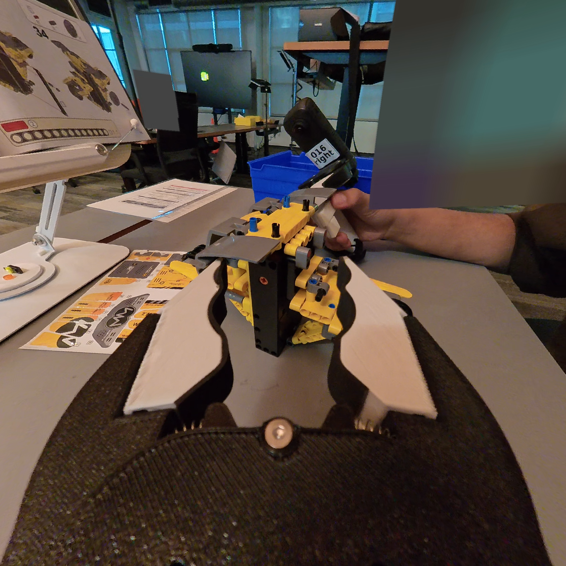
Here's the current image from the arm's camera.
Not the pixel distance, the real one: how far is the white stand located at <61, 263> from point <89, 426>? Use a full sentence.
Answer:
The straight-line distance between the white stand located at <61, 263> and point <89, 426> is 0.376 m.
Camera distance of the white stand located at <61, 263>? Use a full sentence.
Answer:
From where the picture was taken, the white stand located at <61, 263> is about 0.324 m away.
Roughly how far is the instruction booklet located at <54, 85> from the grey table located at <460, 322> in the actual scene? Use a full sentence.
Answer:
The real-world distance between the instruction booklet located at <54, 85> and the grey table located at <460, 322> is approximately 0.487 m.
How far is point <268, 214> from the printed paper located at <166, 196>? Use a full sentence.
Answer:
The real-world distance between point <268, 214> and the printed paper located at <166, 196> is approximately 0.523 m.
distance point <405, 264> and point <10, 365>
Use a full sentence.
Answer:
The segment joining point <405, 264> and point <10, 365> has a length of 0.460 m.
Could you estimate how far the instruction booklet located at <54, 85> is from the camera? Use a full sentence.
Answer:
The camera depth at the instruction booklet located at <54, 85> is 0.235 m.
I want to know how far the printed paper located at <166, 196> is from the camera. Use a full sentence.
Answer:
The z-distance from the camera to the printed paper located at <166, 196> is 0.590 m.
